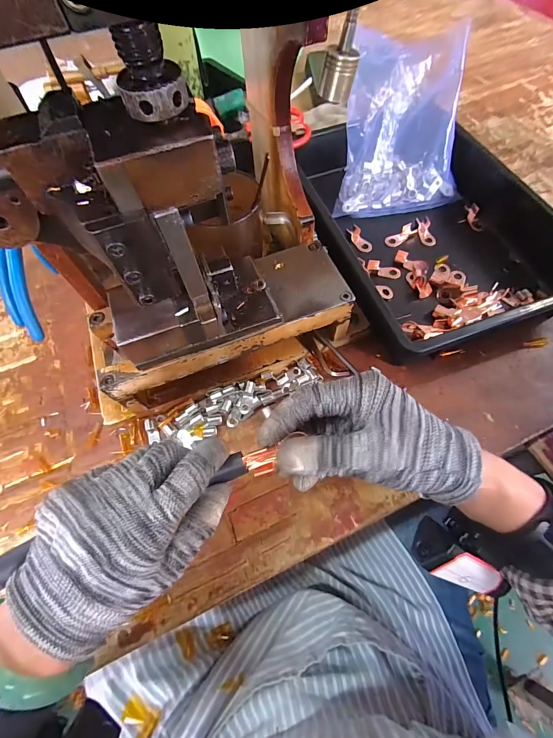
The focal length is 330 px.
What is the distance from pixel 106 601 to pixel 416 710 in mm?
307

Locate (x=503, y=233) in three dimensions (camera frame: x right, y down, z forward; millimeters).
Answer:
(294, -175, 422)

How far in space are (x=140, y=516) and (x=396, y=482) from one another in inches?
5.52

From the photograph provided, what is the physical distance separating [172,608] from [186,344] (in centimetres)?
22.1

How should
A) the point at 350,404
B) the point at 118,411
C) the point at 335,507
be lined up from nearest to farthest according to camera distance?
the point at 350,404 → the point at 335,507 → the point at 118,411

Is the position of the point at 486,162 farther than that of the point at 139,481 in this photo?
Yes

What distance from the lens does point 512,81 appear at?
622 mm

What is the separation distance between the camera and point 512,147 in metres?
0.527

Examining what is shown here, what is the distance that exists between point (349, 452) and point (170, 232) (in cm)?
16.0

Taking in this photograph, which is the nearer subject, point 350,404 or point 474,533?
point 350,404

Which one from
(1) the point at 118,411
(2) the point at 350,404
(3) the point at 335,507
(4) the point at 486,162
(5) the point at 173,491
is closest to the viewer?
(5) the point at 173,491

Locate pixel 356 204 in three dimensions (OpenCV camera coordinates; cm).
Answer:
(11.2, -23.0, 45.6)

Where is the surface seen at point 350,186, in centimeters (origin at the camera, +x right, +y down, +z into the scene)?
(10.5, -25.8, 46.2)

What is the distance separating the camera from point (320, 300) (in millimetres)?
306

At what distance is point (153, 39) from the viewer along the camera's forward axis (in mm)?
133

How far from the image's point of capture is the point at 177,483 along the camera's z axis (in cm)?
17.3

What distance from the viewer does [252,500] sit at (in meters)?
0.310

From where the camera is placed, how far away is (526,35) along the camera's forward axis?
71.0 cm

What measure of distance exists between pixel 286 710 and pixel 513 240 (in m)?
0.560

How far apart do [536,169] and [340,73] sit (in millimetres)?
445

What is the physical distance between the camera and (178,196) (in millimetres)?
166

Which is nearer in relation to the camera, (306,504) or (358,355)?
(306,504)

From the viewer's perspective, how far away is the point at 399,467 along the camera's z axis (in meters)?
0.186
